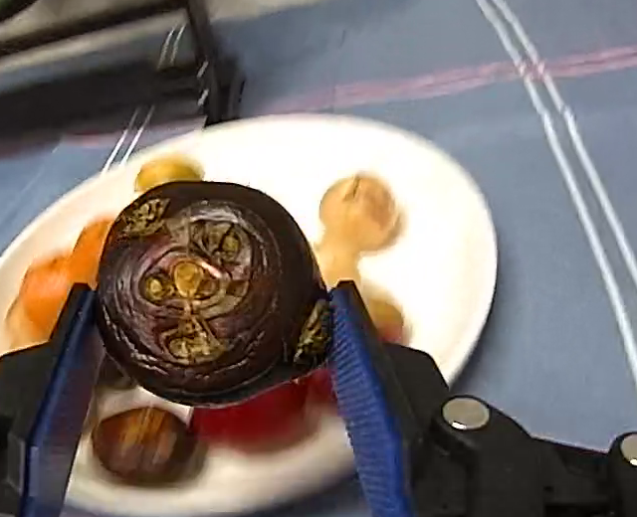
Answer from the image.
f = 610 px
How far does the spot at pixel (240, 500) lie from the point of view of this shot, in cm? Maybe 18.5 centimetres.
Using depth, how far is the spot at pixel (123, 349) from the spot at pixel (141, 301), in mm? Best guess: 10 millimetres.
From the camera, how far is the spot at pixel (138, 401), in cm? Its depth is about 25.6 centimetres.
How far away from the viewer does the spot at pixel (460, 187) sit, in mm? The depth is 283 millimetres.
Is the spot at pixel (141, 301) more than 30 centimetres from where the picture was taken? No.
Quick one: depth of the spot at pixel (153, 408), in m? Approximately 0.221 metres.
